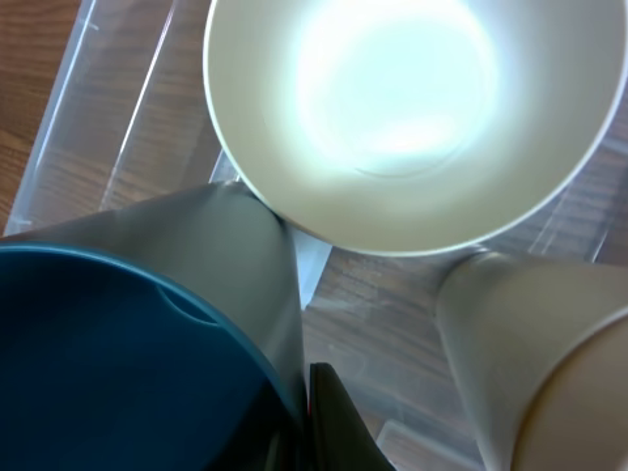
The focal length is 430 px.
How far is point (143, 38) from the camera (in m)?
0.30
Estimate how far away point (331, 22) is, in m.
0.23
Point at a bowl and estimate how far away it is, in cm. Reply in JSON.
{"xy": [412, 113], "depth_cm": 23.7}
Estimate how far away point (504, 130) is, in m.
0.22
